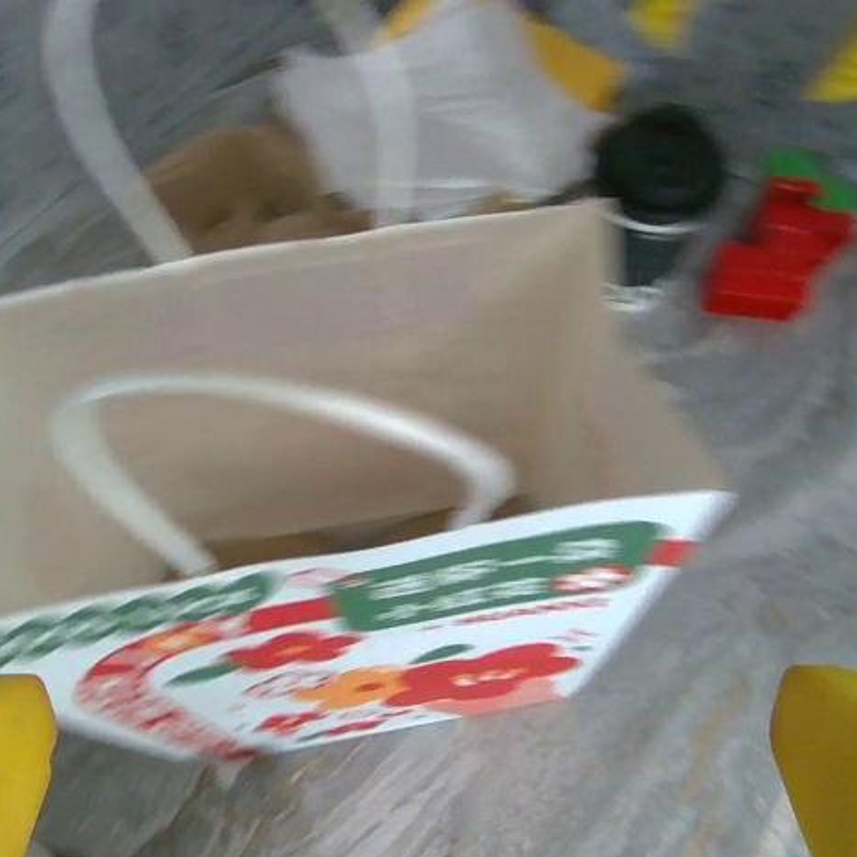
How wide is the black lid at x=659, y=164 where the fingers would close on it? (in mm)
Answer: 75mm
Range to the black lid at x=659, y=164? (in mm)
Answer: 440mm
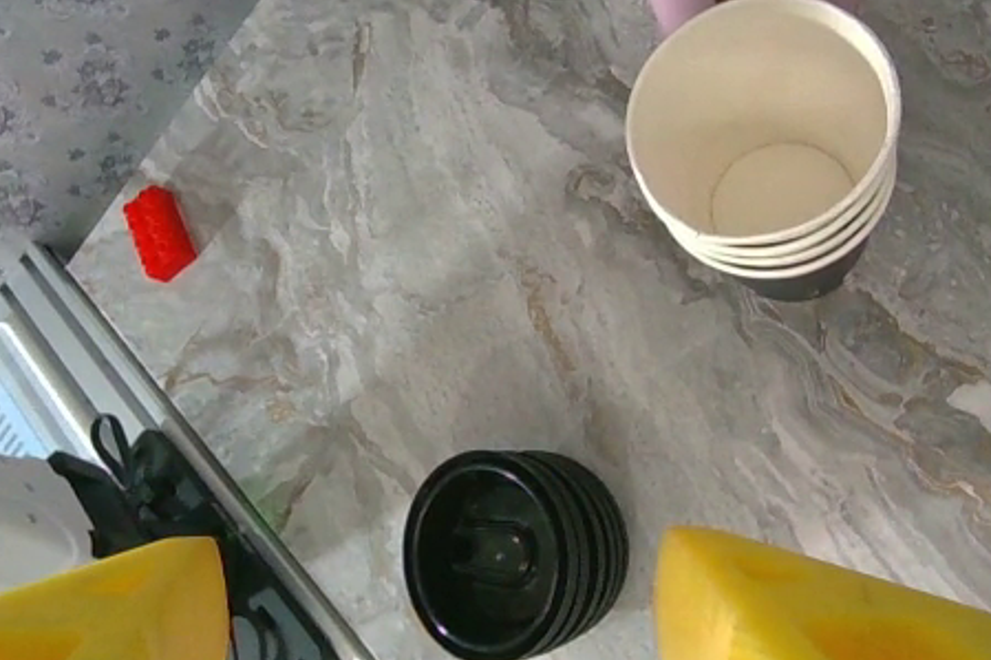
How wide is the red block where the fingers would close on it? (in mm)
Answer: 36mm
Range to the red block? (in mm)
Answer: 594mm
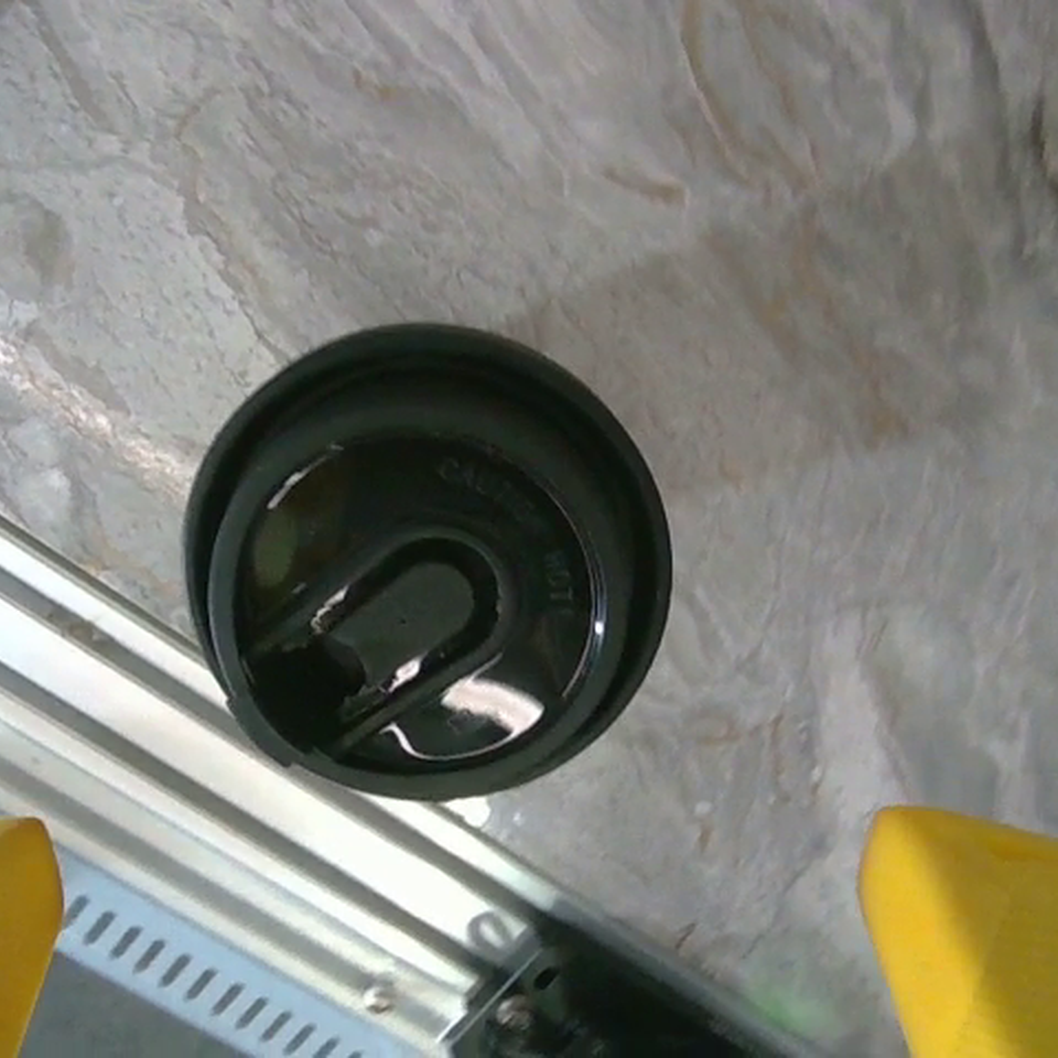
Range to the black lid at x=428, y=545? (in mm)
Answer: 140mm
